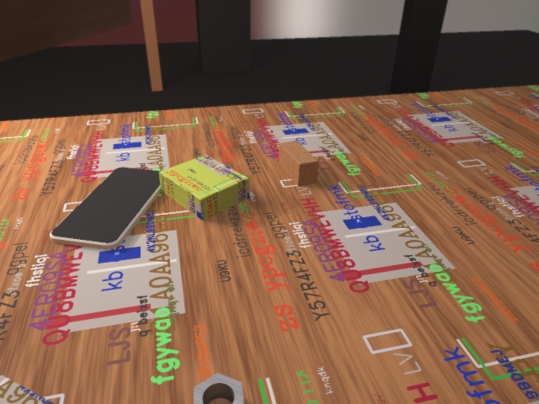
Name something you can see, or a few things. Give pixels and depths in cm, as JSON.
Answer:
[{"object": "box", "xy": [204, 186], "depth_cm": 49.0}]

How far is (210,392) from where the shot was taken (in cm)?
29.5

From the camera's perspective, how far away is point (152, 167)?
23.13 inches

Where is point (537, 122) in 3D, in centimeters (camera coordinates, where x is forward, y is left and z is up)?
(74.8, -46.0, 13.6)

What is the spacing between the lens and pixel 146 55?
407.0 cm

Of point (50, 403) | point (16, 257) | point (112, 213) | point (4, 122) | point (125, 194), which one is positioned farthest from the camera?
point (4, 122)

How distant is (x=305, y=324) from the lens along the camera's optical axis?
360 mm

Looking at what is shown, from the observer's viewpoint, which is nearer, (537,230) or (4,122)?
(537,230)

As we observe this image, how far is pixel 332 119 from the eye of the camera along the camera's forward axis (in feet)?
2.433

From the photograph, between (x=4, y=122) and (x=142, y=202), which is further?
(x=4, y=122)

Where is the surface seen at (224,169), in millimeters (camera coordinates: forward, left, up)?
(525, 54, 39)

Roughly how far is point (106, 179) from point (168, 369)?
0.969ft

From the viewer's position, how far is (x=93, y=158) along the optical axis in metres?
0.606

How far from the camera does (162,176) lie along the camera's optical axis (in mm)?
513

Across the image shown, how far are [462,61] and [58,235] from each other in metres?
4.409

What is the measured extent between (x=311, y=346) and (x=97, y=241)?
0.237m

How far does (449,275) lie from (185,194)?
286mm

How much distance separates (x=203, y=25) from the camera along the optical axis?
11.216 ft
